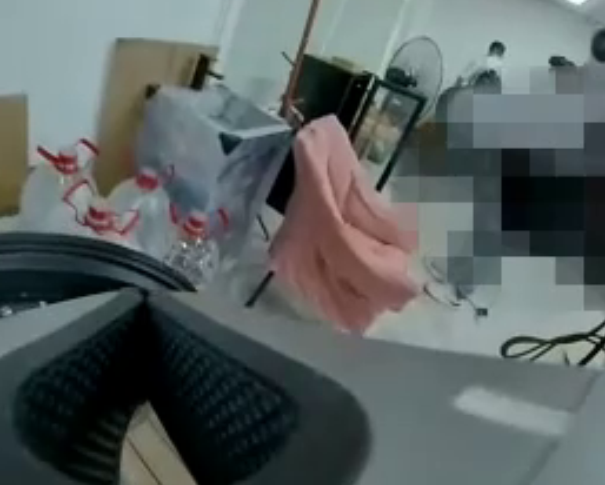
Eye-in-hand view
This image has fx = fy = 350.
> Identify whichever of the surface at <64, 52> and the surface at <283, 3> lies farther from the camera.
surface at <283, 3>
> Give me the range from the camera to the surface at <15, 203>. Answer in centimeters. Just the number.
102.2
> depth from camera for the surface at <8, 50>
Answer in centimeters. Just the number.
67.9
> Is the surface at <180, 184> or the surface at <415, 27> the nearer one?
surface at <180, 184>
> Give me the depth of the surface at <57, 90>. Answer in centimeters. Just the number.
91.7
> I'd like to know the distance between the surface at <415, 27> and the surface at <283, 3>. Answer in centimeters. Just the number.
315.7
> Let me check the distance from the surface at <8, 50> to the surface at <57, 90>. Answer in centimeters. Just the number.
24.4
